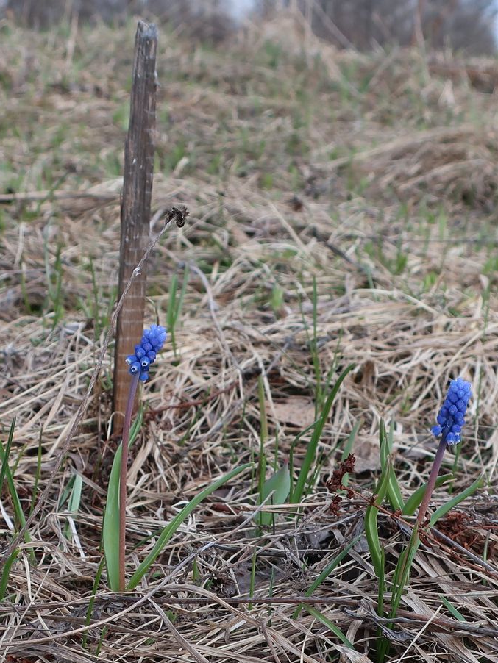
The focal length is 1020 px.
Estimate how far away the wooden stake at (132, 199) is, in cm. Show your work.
Edges: (140, 20), (122, 421)
Real size ≈ 21.3 cm
Size in the image = sqrt((140 - 122)^2 + (421 - 20)^2) = 401 px
Depth = focal length * real size / size in the image = 1020 * 21.3 / 401 = 54.2 cm
